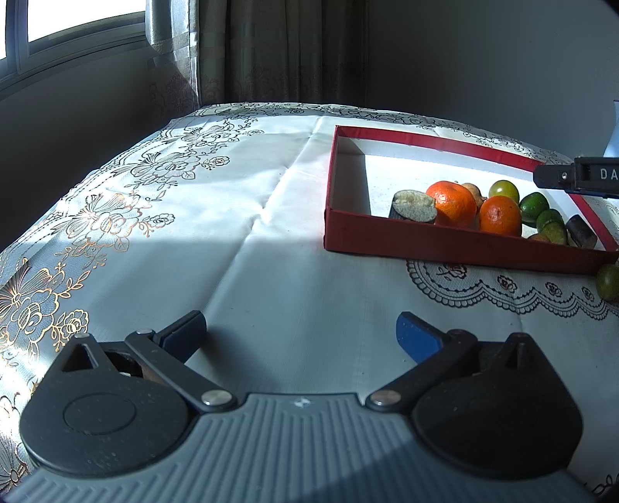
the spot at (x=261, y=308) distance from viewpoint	16.5 centimetres
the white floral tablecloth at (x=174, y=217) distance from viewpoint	23.7 centimetres
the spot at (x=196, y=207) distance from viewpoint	24.8 centimetres
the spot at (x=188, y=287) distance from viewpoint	17.6 centimetres
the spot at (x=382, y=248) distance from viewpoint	19.2 centimetres
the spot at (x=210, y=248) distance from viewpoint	20.6 centimetres
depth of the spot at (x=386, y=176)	29.1 centimetres
